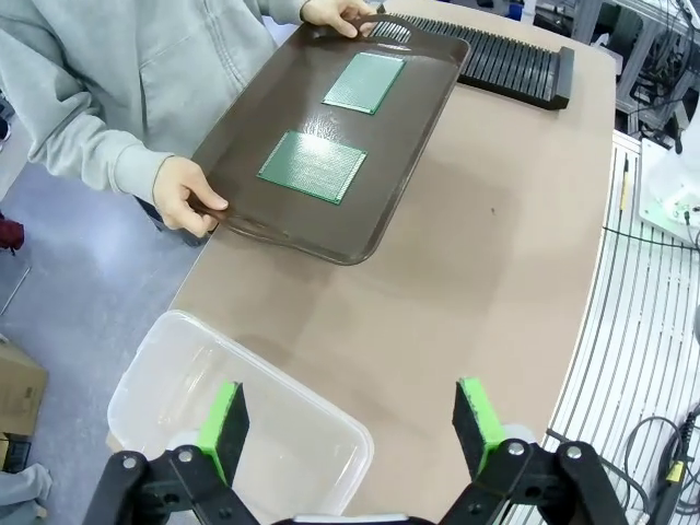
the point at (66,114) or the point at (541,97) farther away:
The point at (541,97).
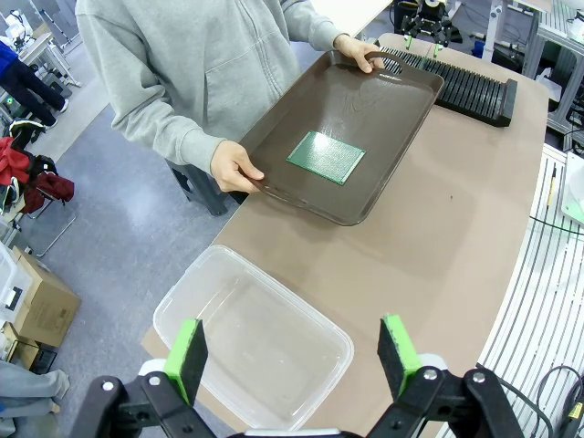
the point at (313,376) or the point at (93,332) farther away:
The point at (93,332).
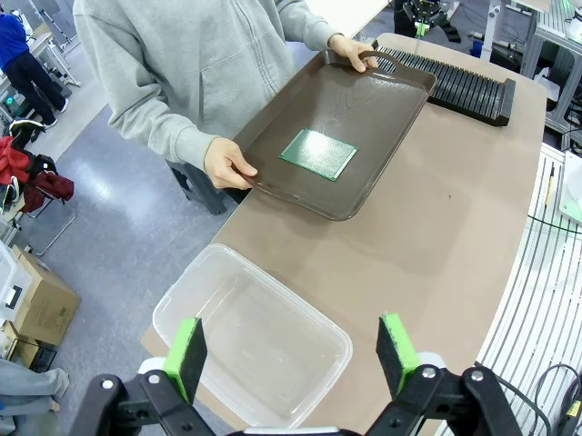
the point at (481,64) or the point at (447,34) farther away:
The point at (447,34).
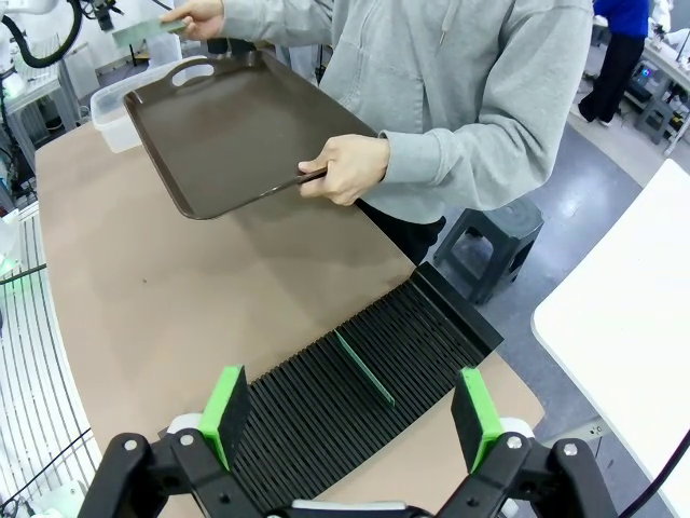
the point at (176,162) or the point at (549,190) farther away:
The point at (549,190).
